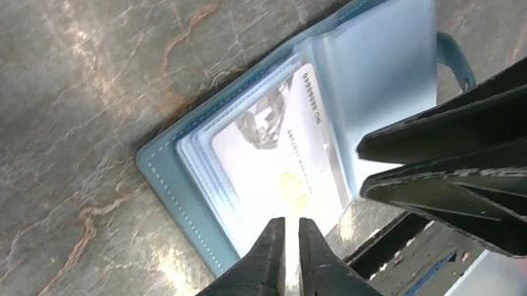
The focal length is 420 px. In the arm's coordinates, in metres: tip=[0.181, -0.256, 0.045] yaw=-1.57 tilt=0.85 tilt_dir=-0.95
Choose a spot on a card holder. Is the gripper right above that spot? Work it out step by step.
Card holder: pixel (377, 81)
Going straight down, the gripper lands at: (243, 199)
Error right in the picture ≈ 0.076 m
Error up in the picture ≈ 0.037 m
Picture right, in the arm's axes = (cos(yaw), sin(yaw)) = (cos(-1.57), sin(-1.57)) = (0.001, -1.000)
Picture up, in the arm's axes = (-sin(yaw), cos(yaw)) = (1.000, 0.001)
Move = error right * picture right + error up * picture up = 0.076 * (0.001, -1.000) + 0.037 * (1.000, 0.001) = (0.037, -0.076) m
Goal = tip + move = (0.181, -0.256) + (0.037, -0.076) = (0.218, -0.332) m
Distance to move = sqrt(0.037^2 + (-0.076)^2) = 0.085 m
Lined up (within 0.02 m)? 0.085 >= 0.02, so no
